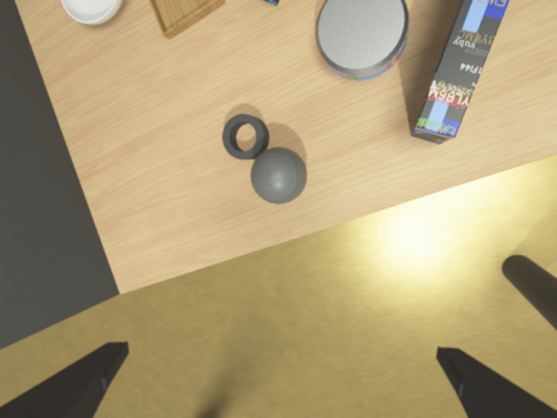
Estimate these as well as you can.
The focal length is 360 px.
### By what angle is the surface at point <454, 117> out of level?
0°

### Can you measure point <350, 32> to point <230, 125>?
15.3 cm

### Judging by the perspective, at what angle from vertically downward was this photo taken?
19°

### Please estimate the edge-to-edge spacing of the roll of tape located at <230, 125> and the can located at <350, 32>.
9.0 cm

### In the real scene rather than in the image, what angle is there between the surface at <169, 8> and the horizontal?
0°

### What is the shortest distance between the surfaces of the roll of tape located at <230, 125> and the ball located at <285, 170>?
0.9 cm

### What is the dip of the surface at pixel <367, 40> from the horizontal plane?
0°

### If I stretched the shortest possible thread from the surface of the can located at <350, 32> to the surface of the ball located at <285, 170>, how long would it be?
8.7 cm

